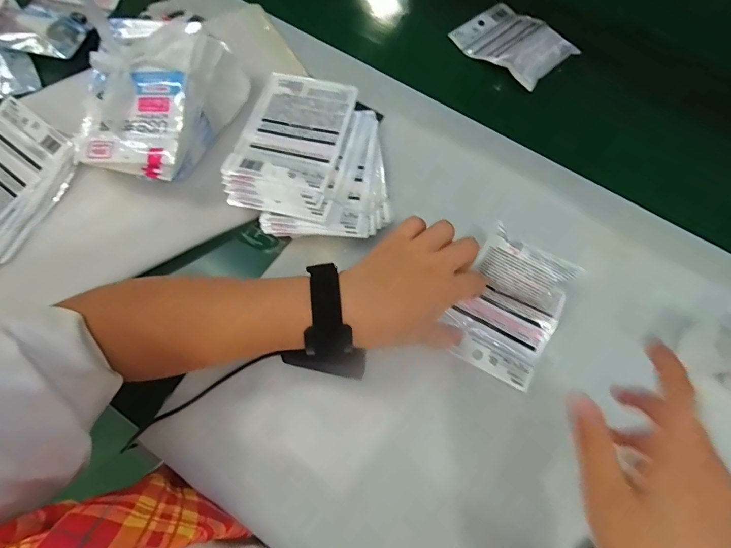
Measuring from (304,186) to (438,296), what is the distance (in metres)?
0.171

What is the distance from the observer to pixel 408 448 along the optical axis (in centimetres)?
34.5

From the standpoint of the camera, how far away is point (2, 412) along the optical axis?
219 millimetres

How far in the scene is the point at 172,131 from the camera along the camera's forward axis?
14.74 inches

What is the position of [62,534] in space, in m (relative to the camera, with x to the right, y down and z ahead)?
(-0.154, 0.132, 0.205)

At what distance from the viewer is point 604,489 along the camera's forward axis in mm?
217

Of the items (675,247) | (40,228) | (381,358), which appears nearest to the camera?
(381,358)

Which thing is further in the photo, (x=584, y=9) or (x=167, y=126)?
(x=584, y=9)

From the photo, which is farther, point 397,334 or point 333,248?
point 333,248

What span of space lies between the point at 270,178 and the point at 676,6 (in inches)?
24.14

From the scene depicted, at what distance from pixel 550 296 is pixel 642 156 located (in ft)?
1.379

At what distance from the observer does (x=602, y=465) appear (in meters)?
0.222

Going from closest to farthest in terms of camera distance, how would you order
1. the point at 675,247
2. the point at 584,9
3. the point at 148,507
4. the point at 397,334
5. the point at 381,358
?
the point at 148,507, the point at 397,334, the point at 381,358, the point at 675,247, the point at 584,9

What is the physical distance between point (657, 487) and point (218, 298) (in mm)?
296

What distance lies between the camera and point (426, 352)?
0.361 meters

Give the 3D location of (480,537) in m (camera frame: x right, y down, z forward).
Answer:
(0.092, 0.210, 0.322)

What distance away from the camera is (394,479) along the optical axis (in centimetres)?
33.8

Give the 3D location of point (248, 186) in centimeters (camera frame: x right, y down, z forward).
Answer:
(-11.5, -8.6, 39.8)

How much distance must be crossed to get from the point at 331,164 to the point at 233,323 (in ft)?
0.618

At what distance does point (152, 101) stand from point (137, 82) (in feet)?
0.092

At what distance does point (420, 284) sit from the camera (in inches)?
12.53

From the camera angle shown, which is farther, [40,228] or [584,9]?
[584,9]

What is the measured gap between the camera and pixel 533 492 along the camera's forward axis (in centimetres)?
32.6
